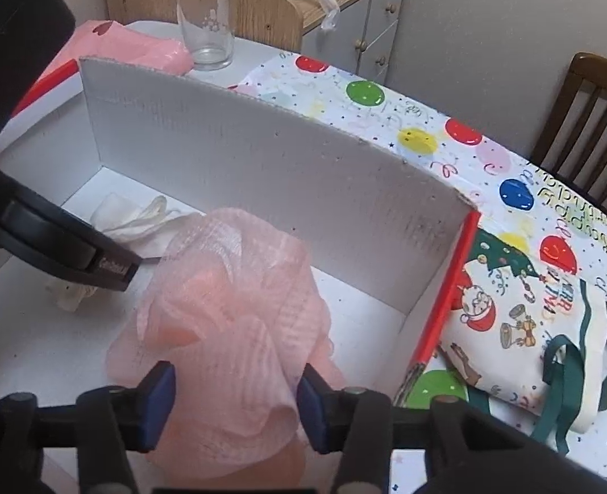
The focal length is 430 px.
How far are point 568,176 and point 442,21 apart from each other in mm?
497

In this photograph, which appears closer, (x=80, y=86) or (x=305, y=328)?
(x=305, y=328)

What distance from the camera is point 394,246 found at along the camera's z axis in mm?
238

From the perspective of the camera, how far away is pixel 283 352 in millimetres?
136

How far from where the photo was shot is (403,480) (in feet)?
0.681

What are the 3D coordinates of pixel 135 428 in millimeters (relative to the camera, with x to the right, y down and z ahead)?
(-37, 41, 85)

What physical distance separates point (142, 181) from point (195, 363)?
0.725 ft

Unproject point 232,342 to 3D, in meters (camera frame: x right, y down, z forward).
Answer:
(-0.022, 0.030, 0.129)

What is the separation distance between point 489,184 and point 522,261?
12.6cm

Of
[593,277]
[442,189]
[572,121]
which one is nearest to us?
[442,189]

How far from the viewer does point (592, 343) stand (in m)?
0.237

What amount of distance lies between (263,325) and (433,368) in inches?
6.36

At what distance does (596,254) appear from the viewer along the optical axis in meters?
0.340

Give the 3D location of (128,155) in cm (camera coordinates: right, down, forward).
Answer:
(-13.0, -7.1, 29.4)

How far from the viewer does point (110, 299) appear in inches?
9.82

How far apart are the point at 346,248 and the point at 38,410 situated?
204 millimetres

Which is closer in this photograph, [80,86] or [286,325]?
[286,325]

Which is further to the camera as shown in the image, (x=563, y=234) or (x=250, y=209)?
(x=563, y=234)

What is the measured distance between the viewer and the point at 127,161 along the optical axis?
301 mm

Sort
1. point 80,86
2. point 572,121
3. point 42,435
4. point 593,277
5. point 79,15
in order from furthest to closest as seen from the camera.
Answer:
1. point 572,121
2. point 79,15
3. point 593,277
4. point 80,86
5. point 42,435

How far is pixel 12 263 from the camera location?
255mm

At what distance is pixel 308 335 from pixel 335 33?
551 millimetres

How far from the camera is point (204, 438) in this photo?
0.407 feet
